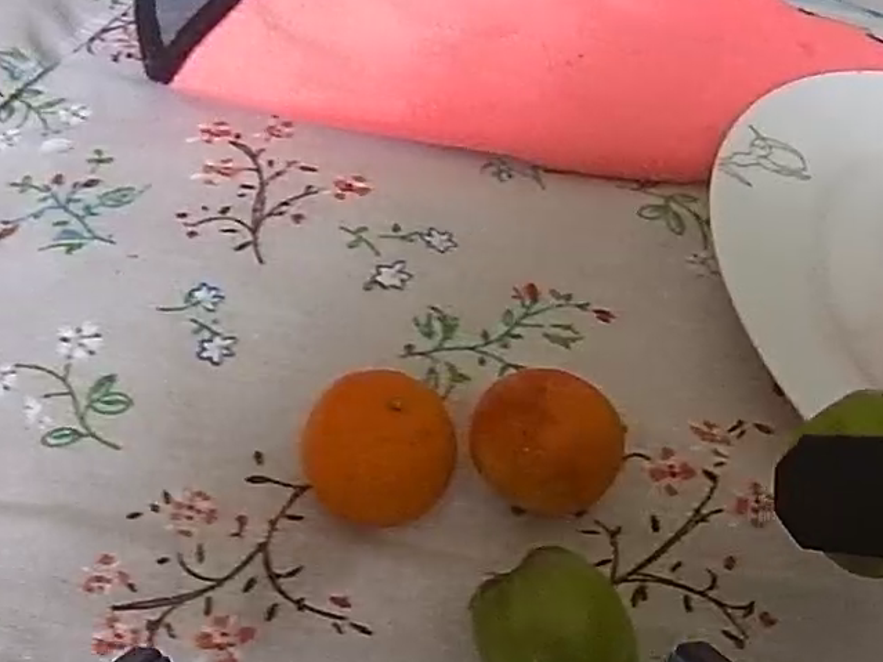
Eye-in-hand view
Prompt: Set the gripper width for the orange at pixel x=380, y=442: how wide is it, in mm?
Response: approx. 30 mm

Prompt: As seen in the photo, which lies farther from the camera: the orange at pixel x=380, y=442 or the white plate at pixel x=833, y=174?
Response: the white plate

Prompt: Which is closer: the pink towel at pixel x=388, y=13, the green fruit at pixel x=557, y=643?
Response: the green fruit

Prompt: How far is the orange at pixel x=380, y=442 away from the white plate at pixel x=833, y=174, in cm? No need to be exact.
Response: approx. 17 cm

